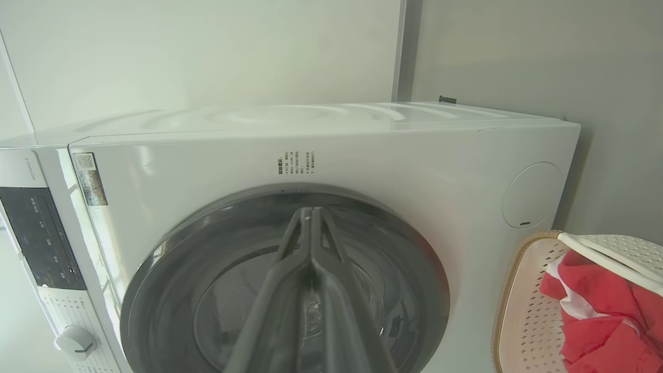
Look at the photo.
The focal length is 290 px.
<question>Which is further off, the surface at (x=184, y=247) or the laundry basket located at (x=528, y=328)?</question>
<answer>laundry basket located at (x=528, y=328)</answer>
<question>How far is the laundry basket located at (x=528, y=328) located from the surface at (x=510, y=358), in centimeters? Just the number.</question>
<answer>6.1</answer>
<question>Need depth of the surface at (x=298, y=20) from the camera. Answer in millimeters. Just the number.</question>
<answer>904</answer>
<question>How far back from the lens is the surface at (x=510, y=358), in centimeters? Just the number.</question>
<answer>46.3</answer>
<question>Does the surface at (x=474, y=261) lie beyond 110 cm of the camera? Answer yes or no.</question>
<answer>No.</answer>
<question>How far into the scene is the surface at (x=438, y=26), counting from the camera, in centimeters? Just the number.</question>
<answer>90.9</answer>
